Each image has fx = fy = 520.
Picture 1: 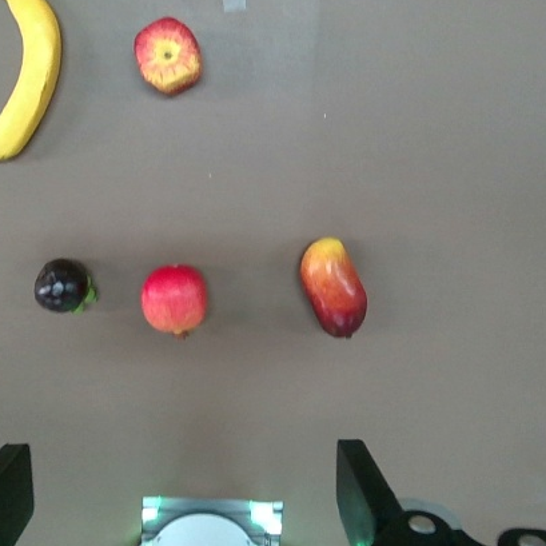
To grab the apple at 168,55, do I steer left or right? Left.
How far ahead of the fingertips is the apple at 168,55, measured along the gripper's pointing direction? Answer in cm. Roughly 37.3 cm.
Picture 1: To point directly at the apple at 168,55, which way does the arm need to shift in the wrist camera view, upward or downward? Up.
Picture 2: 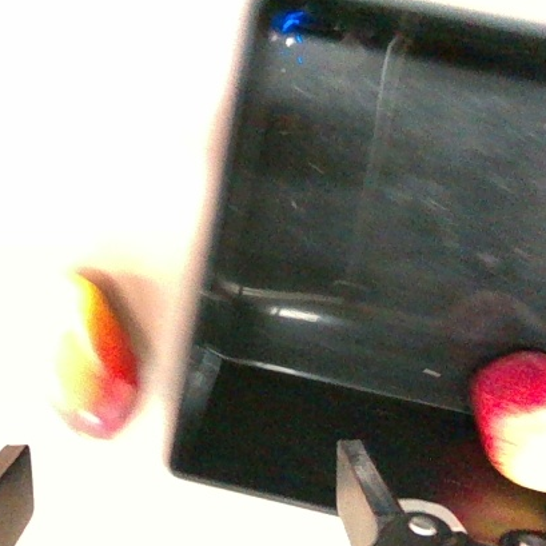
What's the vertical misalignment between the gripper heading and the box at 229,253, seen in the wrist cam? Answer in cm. 5.1 cm up.
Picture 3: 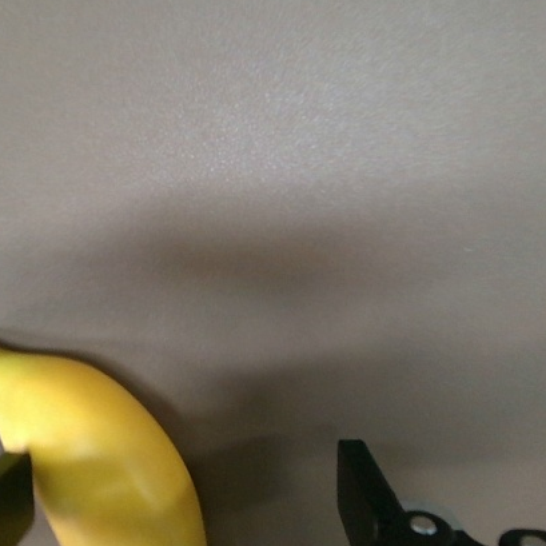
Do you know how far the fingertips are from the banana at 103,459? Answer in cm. Roughly 2.9 cm.
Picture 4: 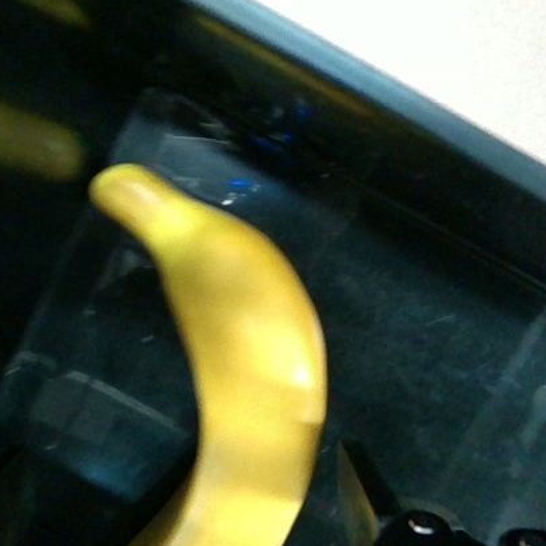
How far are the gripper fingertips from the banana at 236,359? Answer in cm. Roughly 4.4 cm.
